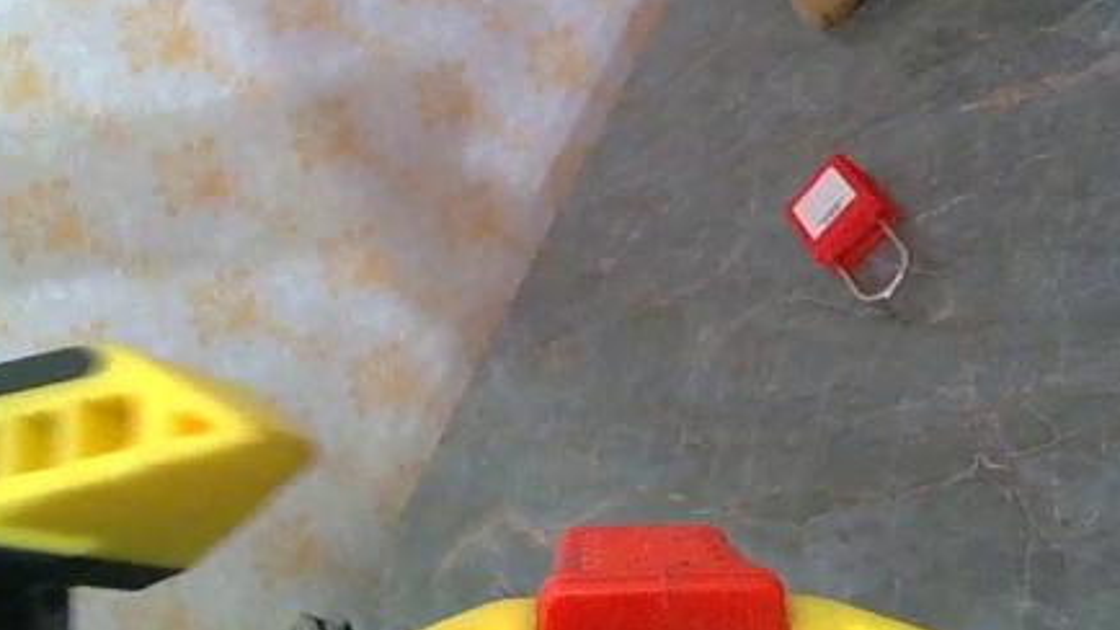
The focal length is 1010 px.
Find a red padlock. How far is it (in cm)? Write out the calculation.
Pixel: (842, 215)
Edges: (825, 264), (887, 198)
Span in pixels = sqrt((887 - 825)^2 + (264 - 198)^2) = 91 px
Physical span: about 3.9 cm
Distance from the camera = focal length * physical span / span in pixels = 1010 * 3.9 / 91 = 43.3 cm
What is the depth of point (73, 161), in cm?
64.4
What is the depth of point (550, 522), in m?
0.542
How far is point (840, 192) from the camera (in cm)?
44.6
